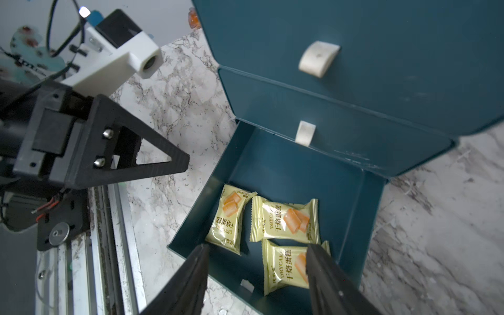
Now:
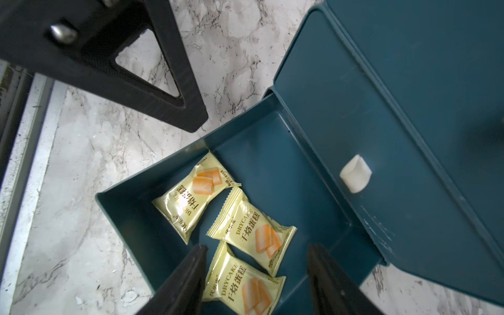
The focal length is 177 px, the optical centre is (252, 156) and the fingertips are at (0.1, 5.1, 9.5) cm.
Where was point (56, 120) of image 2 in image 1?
[131, 224]
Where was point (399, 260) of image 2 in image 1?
[388, 169]
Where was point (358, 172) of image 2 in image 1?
[302, 131]
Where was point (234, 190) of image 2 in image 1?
[254, 199]
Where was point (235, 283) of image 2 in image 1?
[288, 265]
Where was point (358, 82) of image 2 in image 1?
[263, 86]
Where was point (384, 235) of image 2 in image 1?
[363, 159]
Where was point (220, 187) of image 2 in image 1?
[241, 202]
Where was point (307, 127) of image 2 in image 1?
[271, 126]
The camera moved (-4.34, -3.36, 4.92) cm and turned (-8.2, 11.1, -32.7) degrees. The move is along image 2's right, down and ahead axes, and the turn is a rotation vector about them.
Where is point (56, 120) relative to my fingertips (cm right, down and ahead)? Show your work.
Same point in image 1: (131, 224)
Lens distortion: small, but non-square pixels can throw off triangulation
Depth ≈ 18.4 cm
Right of the camera ≈ -20.5 cm
Down from the camera ≈ -3.6 cm
Offset = (right, down, depth) - fingertips = (-20.5, -3.6, 18.4) - (0.1, 5.1, 9.5) = (-20.6, -8.7, 8.9) cm
If I closed now, would that point be between the fingertips? no
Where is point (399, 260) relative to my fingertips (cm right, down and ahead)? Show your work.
Same point in image 1: (388, 169)
Lens distortion: small
With the camera's turn undone = (388, 169) rotated by (8.2, -11.1, 32.7) degrees = (322, 198)
Disparity in x = 322 - 399 = -77 px
Pixels from centre = 322 - 252 = 70 px
Depth = (focal length · move right - pixels from centre · move ahead) / disparity = (177 · (-4.34) - 70 · 4.92) / (-77) = (-768.18 - 344.4) / (-77) = -1112.58 / (-77) = 14.4 cm
Right of the camera ≈ 12.0 cm
Down from the camera ≈ 7.9 cm
Offset = (right, down, depth) - fingertips = (12.0, 7.9, 14.4) - (0.1, 5.1, 9.5) = (11.9, 2.8, 4.9) cm
If I closed now, would that point be between the fingertips? no
